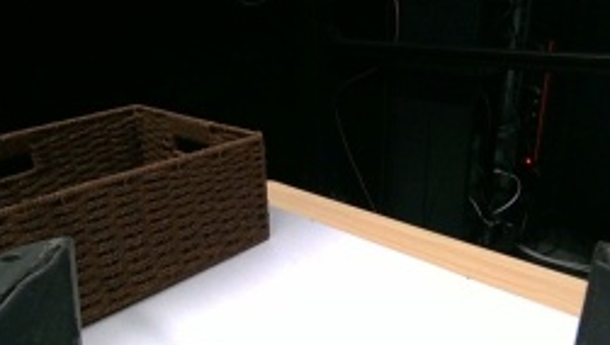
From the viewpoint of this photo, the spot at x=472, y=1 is 1382 millimetres away.
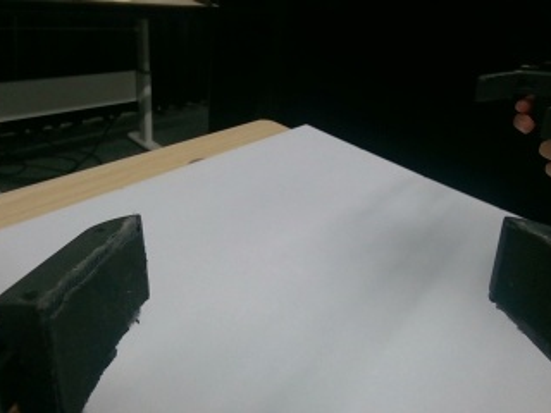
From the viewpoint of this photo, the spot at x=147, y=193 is 462 millimetres away.
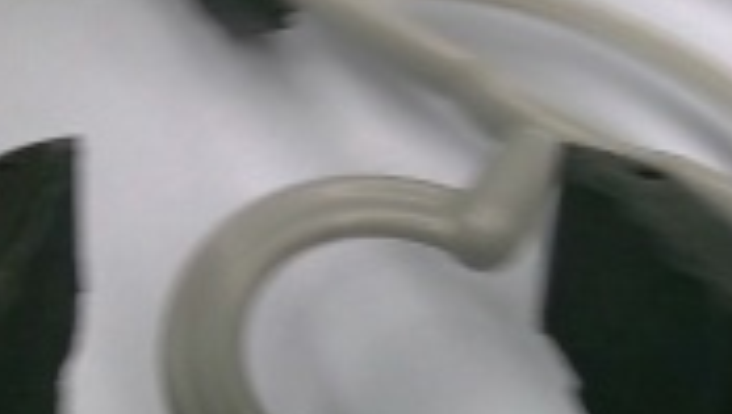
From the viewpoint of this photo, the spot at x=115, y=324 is 179 millimetres away.
